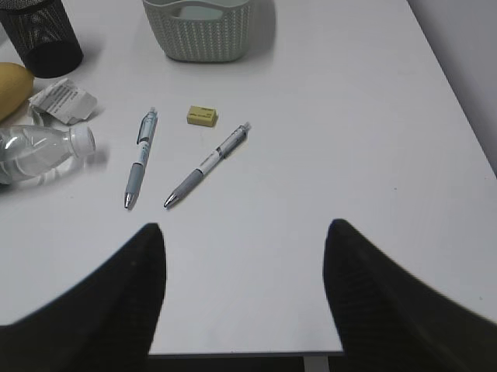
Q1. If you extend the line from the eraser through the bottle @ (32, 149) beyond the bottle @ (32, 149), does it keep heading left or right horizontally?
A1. left

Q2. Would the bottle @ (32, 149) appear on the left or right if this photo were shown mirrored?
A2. right

